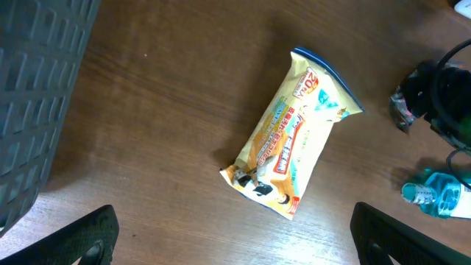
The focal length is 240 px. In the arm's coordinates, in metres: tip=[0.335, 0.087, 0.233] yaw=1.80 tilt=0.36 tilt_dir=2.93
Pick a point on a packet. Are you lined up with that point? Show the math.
Packet: pixel (268, 173)
Where the gripper would land: (208, 133)
Error right in the picture ≈ 0.071 m
Error up in the picture ≈ -0.042 m
Picture right, in the arm's axes = (cos(yaw), sin(yaw)) = (cos(1.80), sin(1.80)) = (-0.227, 0.974)
Picture up, in the arm's axes = (-sin(yaw), cos(yaw)) = (-0.974, -0.227)
Move = error right * picture right + error up * picture up = 0.071 * (-0.227, 0.974) + (-0.042) * (-0.974, -0.227) = (0.025, 0.079) m
New position = tip + move = (0.335, 0.087) + (0.025, 0.079) = (0.360, 0.166) m
Distance to move = sqrt(0.025^2 + 0.079^2) = 0.083 m
Lined up (within 0.02 m)? 0.083 >= 0.02, so no
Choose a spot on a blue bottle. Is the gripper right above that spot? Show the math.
Blue bottle: pixel (442, 196)
Where the gripper would land: (208, 133)
Error right in the picture ≈ 0.359 m
Error up in the picture ≈ -0.098 m
Picture right, in the arm's axes = (cos(yaw), sin(yaw)) = (cos(1.80), sin(1.80)) = (-0.227, 0.974)
Picture up, in the arm's axes = (-sin(yaw), cos(yaw)) = (-0.974, -0.227)
Move = error right * picture right + error up * picture up = 0.359 * (-0.227, 0.974) + (-0.098) * (-0.974, -0.227) = (0.014, 0.372) m
New position = tip + move = (0.335, 0.087) + (0.014, 0.372) = (0.349, 0.459) m
Distance to move = sqrt(0.014^2 + 0.372^2) = 0.372 m
Lined up (within 0.02 m)? 0.372 >= 0.02, so no
